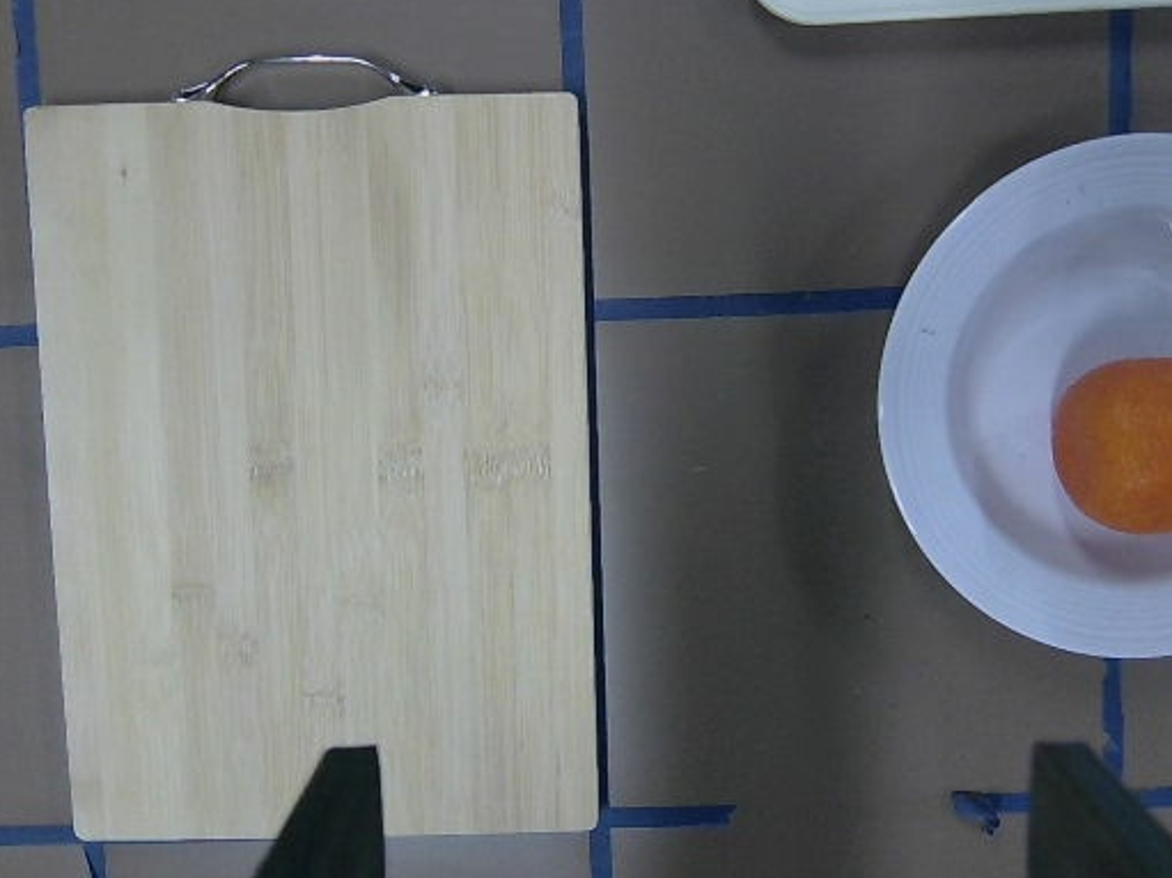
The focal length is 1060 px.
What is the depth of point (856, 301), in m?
0.477
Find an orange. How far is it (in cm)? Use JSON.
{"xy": [1154, 443], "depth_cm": 41.6}
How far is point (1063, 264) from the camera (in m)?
0.458
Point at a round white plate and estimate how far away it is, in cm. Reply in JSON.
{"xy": [1124, 244], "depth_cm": 45.8}
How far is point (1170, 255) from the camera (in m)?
0.461
